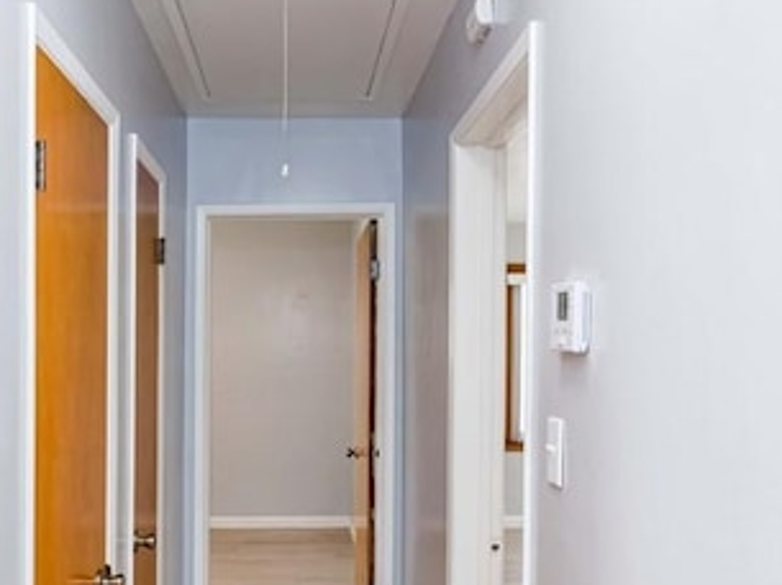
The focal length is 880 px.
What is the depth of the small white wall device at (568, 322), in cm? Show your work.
Edge pixels: (571, 281), (570, 354)
Actual size ≈ 11.8 cm
Size in the image = √((571 − 570)² + (354 − 281)²) = 73 px
Depth = focal length × actual size / size in the image = 880 × 11.8 / 73 = 142.2 cm
